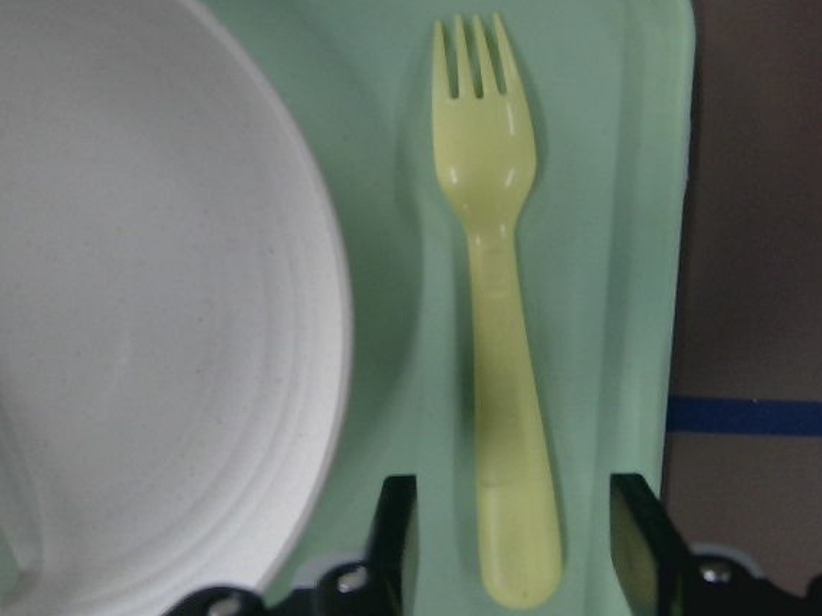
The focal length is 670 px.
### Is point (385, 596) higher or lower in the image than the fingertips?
lower

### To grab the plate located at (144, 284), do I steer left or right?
left

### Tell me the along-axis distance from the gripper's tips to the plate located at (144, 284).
2.7 centimetres

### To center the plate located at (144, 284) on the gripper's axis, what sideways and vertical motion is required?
left: 9.9 centimetres, then up: 5.2 centimetres

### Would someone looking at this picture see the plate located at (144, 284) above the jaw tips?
yes

